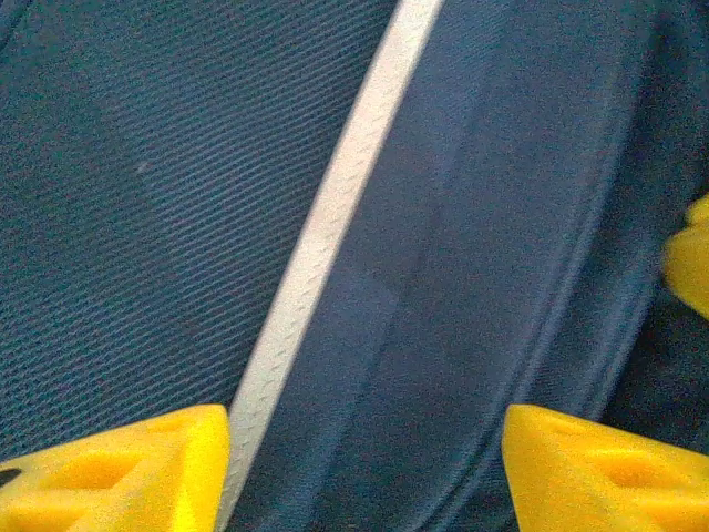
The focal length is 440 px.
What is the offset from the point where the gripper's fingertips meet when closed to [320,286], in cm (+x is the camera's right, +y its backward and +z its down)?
(-1.0, -0.7, -3.0)

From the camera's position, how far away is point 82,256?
0.331ft

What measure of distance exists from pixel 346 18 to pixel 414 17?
0.018 metres

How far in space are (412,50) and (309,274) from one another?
0.061 metres

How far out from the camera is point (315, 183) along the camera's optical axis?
10.7 cm

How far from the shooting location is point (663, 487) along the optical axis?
6.5 centimetres

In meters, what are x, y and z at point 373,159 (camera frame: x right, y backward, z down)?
(0.003, -0.104, -0.026)

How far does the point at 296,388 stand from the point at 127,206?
0.059 meters

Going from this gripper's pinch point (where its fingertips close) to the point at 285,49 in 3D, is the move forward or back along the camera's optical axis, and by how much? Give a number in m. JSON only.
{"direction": "forward", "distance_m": 0.019}

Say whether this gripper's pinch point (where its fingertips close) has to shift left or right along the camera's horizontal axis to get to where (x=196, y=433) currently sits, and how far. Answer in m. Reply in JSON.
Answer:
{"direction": "left", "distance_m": 0.031}

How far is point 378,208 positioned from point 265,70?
0.155 ft

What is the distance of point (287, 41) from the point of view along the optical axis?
0.112 meters

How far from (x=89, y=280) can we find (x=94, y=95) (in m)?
0.047

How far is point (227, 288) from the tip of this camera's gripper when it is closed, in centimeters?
4.5

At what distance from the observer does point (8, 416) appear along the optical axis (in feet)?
0.304

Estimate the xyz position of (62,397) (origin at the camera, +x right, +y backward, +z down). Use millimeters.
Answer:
(-65, -94, 29)

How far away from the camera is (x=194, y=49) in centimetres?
11.1

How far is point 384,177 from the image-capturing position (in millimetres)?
104

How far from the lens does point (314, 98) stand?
111 millimetres

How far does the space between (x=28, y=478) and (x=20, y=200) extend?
7.0 cm

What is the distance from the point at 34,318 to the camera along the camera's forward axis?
0.097 m

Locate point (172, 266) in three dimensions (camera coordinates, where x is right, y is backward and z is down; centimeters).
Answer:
(-4.4, -10.1, 0.0)

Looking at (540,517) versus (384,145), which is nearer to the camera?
(540,517)

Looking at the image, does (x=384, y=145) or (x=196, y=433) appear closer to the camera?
(x=196, y=433)

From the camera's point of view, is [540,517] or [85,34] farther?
[85,34]
